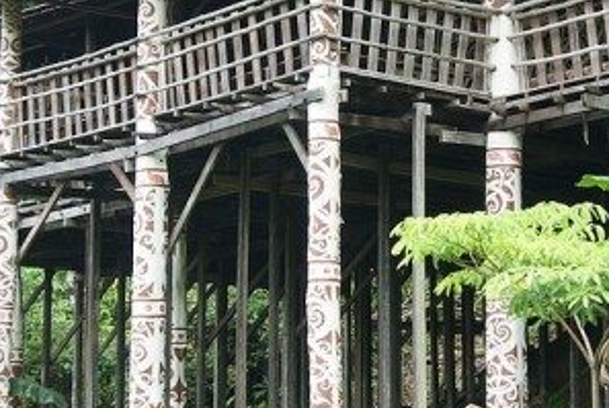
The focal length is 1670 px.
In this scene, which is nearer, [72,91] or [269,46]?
[269,46]

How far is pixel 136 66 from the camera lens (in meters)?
16.5

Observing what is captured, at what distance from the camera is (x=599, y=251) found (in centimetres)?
971

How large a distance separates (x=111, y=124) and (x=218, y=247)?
5.29 m

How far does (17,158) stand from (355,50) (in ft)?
16.8

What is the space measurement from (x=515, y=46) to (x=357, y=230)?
5530 millimetres

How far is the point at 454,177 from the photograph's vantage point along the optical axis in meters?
17.1

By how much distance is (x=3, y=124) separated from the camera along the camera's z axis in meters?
18.6

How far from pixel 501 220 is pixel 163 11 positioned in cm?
734

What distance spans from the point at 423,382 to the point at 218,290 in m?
8.75

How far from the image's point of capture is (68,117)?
17.5 m

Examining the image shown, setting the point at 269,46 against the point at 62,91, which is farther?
the point at 62,91

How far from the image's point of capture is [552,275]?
955cm

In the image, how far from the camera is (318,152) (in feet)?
46.3

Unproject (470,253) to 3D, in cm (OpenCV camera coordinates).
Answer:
(106, 31, 1062)

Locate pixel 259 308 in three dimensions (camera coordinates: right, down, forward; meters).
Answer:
(-0.76, 1.77, 28.45)

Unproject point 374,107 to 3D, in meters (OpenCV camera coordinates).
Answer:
(0.63, -0.88, 15.17)

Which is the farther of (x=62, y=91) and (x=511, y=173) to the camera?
(x=62, y=91)

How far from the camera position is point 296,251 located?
20.3 meters

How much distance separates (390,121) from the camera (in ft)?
48.0

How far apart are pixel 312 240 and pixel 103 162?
3.56 m
